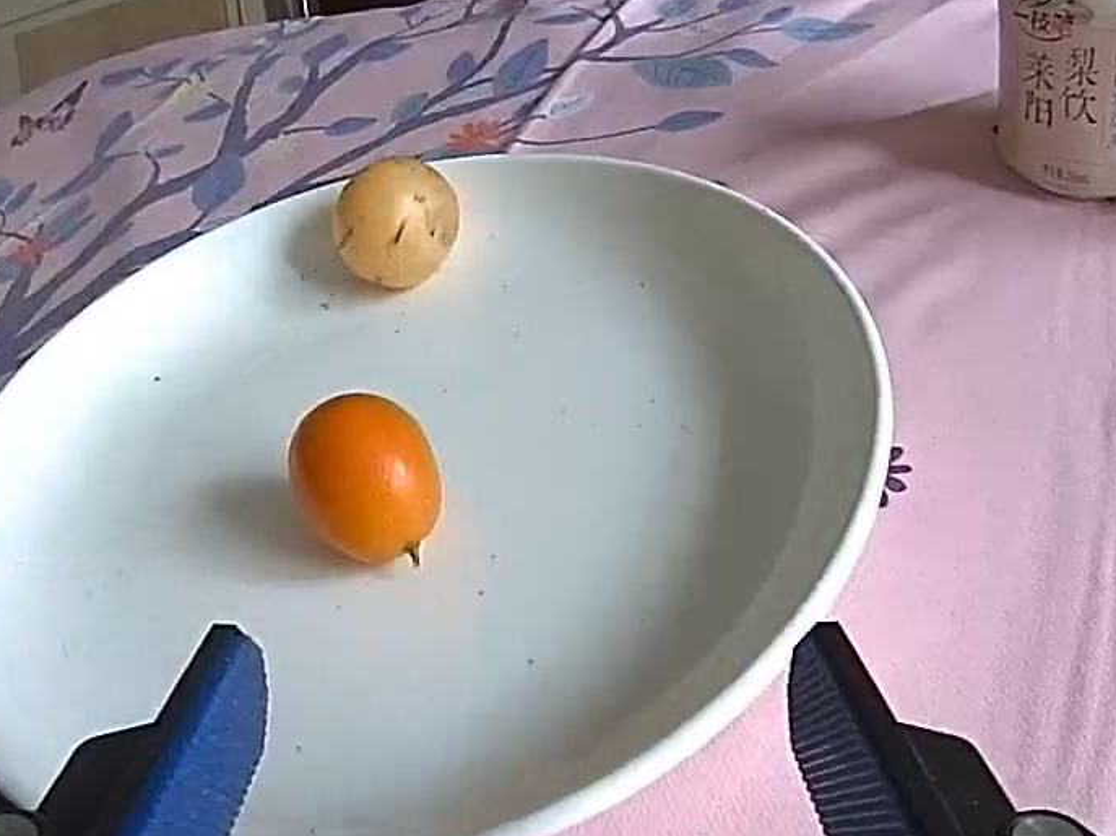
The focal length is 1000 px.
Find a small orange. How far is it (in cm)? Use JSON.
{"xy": [366, 479], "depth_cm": 22.8}
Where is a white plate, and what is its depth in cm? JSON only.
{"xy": [647, 383], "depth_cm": 27.8}
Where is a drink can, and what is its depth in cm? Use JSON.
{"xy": [1089, 10], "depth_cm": 27.1}
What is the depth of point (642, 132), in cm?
40.3
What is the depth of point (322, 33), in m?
0.577
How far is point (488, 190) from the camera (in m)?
0.340
